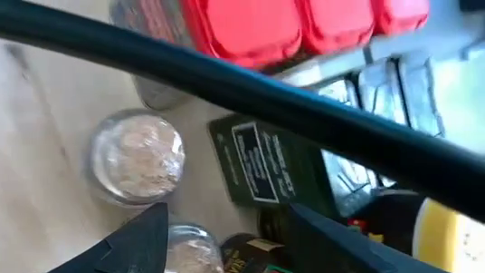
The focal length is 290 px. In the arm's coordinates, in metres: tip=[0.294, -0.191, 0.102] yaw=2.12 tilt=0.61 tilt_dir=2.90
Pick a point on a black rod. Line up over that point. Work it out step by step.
Black rod: at (442, 170)
Going straight down, the gripper lands at: (145, 198)
Offset right in the picture ~ -0.005 m (as if seen from straight overhead; perspective puts the point's pixel right of the landing spot)
Offset up in the picture ~ 0.015 m
Picture right, in the arm's axes = (cos(yaw), sin(yaw)) = (cos(2.12), sin(2.12)) = (-0.522, 0.853)
Picture up, in the arm's axes = (-sin(yaw), cos(yaw)) = (-0.853, -0.522)
Move = offset right * picture right + offset up * picture up = -0.005 * (-0.522, 0.853) + 0.015 * (-0.853, -0.522) = (-0.010, -0.012) m
Target = tip + move = (0.294, -0.191) + (-0.010, -0.012) = (0.284, -0.203) m
Distance to move = sqrt((-0.010)**2 + (-0.012)**2) = 0.016 m
Lined up to begin with (within 0.02 m)? 0.016 < 0.02, so yes
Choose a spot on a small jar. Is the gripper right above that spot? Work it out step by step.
Small jar: at (136, 159)
Going straight down, the gripper lands at: (145, 198)
Offset right in the picture ~ -0.021 m
Offset up in the picture ~ 0.023 m
Picture right, in the arm's axes = (cos(yaw), sin(yaw)) = (cos(2.12), sin(2.12)) = (-0.522, 0.853)
Picture up, in the arm's axes = (-sin(yaw), cos(yaw)) = (-0.853, -0.522)
Move = offset right * picture right + offset up * picture up = -0.021 * (-0.522, 0.853) + 0.023 * (-0.853, -0.522) = (-0.009, -0.030) m
Target = tip + move = (0.294, -0.191) + (-0.009, -0.030) = (0.285, -0.221) m
Distance to move = sqrt((-0.009)**2 + (-0.030)**2) = 0.031 m
Lined up (within 0.02 m)? 0.031 >= 0.02, so no
